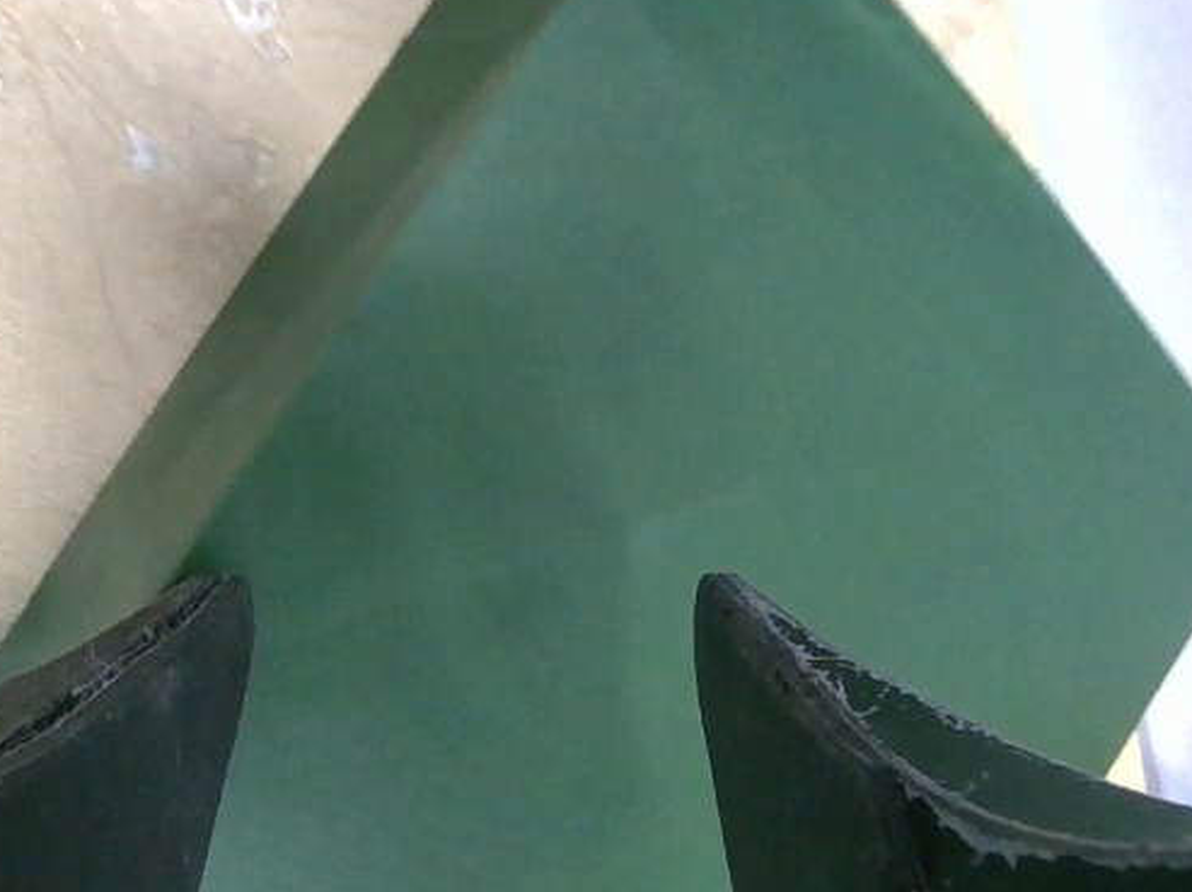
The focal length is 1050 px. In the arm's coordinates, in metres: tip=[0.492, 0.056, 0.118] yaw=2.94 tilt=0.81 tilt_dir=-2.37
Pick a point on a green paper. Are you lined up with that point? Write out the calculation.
Green paper: at (687, 296)
Going straight down, the gripper lands at: (421, 558)
Offset right in the image ≈ 0.050 m
Offset up in the image ≈ 0.038 m
Image right, in the arm's axes = (cos(yaw), sin(yaw)) = (cos(2.94), sin(2.94)) = (-0.980, 0.200)
Image up, in the arm's axes = (-sin(yaw), cos(yaw)) = (-0.200, -0.980)
Move = offset right × image right + offset up × image up = 0.050 × (-0.980, 0.200) + 0.038 × (-0.200, -0.980) = (-0.057, -0.027) m
Goal = tip + move = (0.492, 0.056) + (-0.057, -0.027) = (0.435, 0.029) m
Distance to move = √((-0.057)² + (-0.027)²) = 0.063 m
Lined up (within 0.02 m)? 0.063 ≥ 0.02, so no
